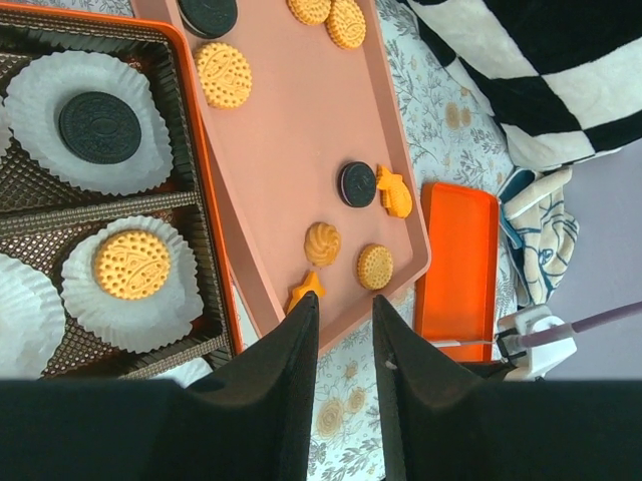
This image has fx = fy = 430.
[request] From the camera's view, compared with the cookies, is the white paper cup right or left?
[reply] left
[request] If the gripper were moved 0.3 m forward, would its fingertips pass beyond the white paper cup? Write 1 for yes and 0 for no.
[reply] 1
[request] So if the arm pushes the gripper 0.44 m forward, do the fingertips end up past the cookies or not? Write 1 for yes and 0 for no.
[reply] 1
